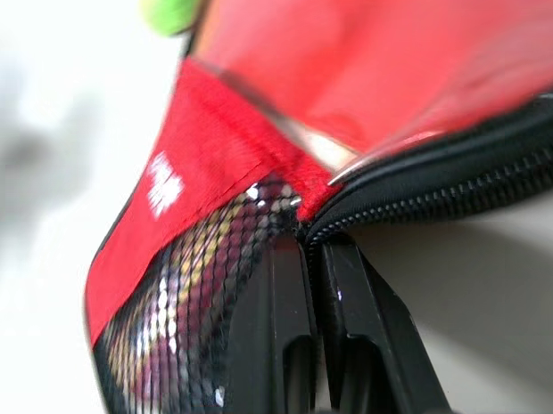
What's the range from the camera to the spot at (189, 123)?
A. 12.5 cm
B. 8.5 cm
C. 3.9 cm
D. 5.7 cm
A
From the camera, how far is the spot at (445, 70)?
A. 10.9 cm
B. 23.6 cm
A
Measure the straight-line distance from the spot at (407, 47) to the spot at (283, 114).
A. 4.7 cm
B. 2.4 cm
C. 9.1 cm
A
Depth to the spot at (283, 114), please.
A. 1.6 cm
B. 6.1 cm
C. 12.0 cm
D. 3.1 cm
C
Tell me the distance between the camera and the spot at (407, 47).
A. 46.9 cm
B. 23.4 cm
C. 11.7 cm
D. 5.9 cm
C
